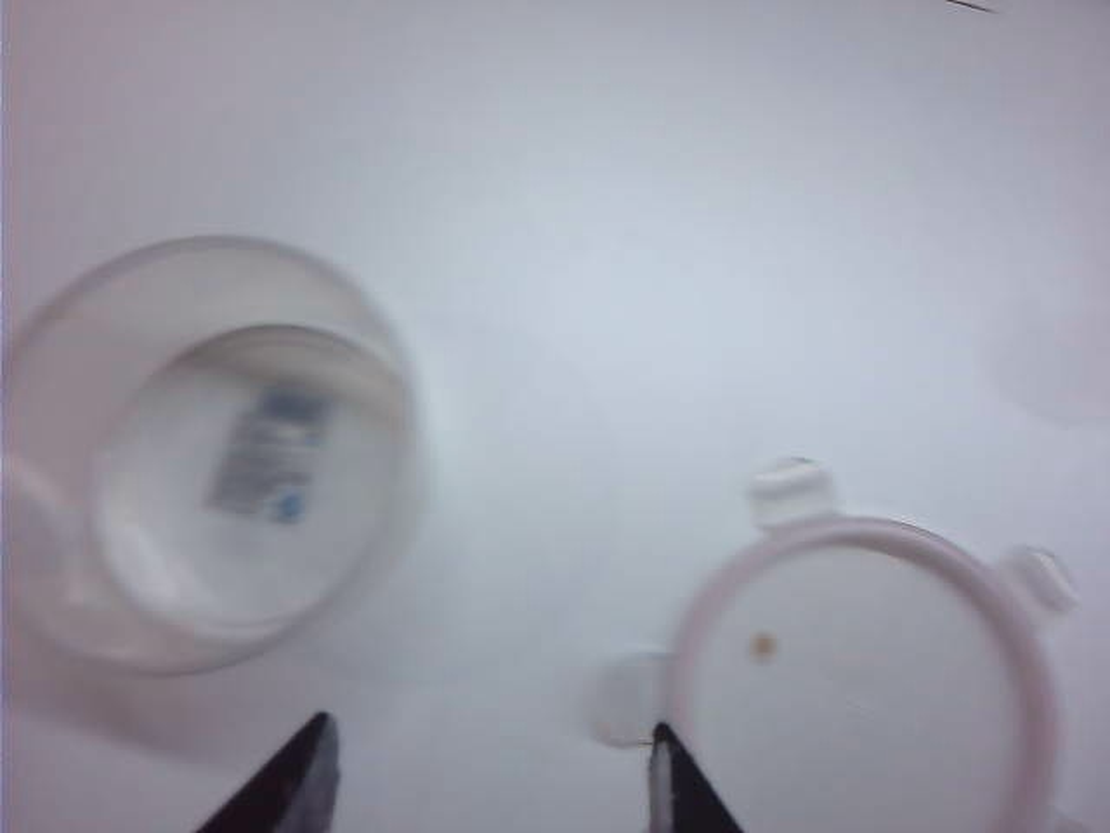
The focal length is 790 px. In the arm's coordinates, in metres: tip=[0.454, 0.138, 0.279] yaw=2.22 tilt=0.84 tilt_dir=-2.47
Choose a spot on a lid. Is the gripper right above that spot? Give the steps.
Lid: at (861, 686)
Where the gripper would land: (560, 668)
Offset right in the picture ~ 0.122 m
Offset up in the picture ~ -0.003 m
Picture right, in the arm's axes = (cos(yaw), sin(yaw)) = (cos(2.22), sin(2.22)) = (-0.605, 0.797)
Picture up, in the arm's axes = (-sin(yaw), cos(yaw)) = (-0.797, -0.605)
Move = offset right * picture right + offset up * picture up = 0.122 * (-0.605, 0.797) + (-0.003) * (-0.797, -0.605) = (-0.071, 0.099) m
Target = tip + move = (0.454, 0.138) + (-0.071, 0.099) = (0.383, 0.237) m
Distance to move = sqrt((-0.071)**2 + 0.099**2) = 0.122 m
Lined up (within 0.02 m)? 0.122 >= 0.02, so no
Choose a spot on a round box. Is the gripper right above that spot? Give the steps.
Round box: at (208, 450)
Where the gripper would land: (560, 668)
Offset right in the picture ~ -0.156 m
Offset up in the picture ~ 0.088 m
Picture right, in the arm's axes = (cos(yaw), sin(yaw)) = (cos(2.22), sin(2.22)) = (-0.605, 0.797)
Picture up, in the arm's axes = (-sin(yaw), cos(yaw)) = (-0.797, -0.605)
Move = offset right * picture right + offset up * picture up = -0.156 * (-0.605, 0.797) + 0.088 * (-0.797, -0.605) = (0.024, -0.178) m
Target = tip + move = (0.454, 0.138) + (0.024, -0.178) = (0.478, -0.040) m
Distance to move = sqrt(0.024**2 + (-0.178)**2) = 0.180 m
Lined up (within 0.02 m)? 0.180 >= 0.02, so no
